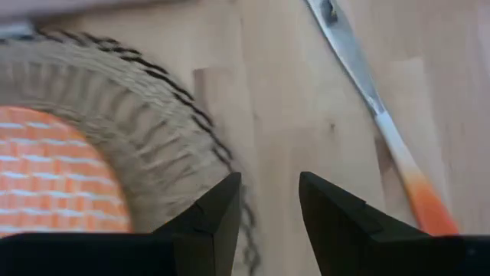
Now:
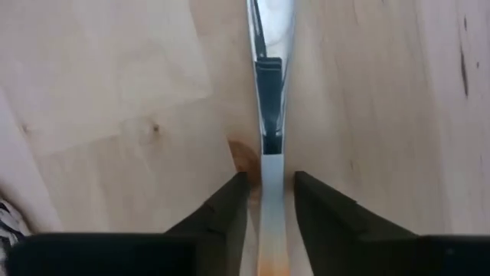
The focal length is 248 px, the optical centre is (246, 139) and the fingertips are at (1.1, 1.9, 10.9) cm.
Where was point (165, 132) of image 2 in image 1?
[337, 129]
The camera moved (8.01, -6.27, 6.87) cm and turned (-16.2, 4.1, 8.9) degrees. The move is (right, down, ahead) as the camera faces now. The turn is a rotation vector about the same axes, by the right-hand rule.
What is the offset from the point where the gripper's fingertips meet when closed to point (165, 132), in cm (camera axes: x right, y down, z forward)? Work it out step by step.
Same point in image 1: (337, 129)
Lens distortion: small
Corrected for the turn = (337, 129) rotated by (16.2, -4.1, -8.9) degrees = (314, 44)
Disparity in x = 314 − 165 = 149 px
Pixels from centre = 314 − 246 = 68 px
Depth = (focal length × move right − pixels from centre × move ahead) ÷ disparity = (248 × 8.01 − 68 × 6.87) ÷ 149 = (1986.48 − 467.16) ÷ 149 = 1519.32 ÷ 149 = 10.2 cm
Right of the camera = (x − centre x) × depth ÷ focal length = (165 − 246) × 10.2 ÷ 248 = -3.3 cm
Down from the camera = (y − centre y) × depth ÷ focal length = (132 − 139) × 10.2 ÷ 248 = -0.3 cm
From the fingertips = (right, down, depth) − fingertips = (-3.3, -0.3, 10.2) − (1.1, 1.9, 10.9) = (-4.4, -2.2, -0.7) cm
Would the fingertips close on that exact spot? no
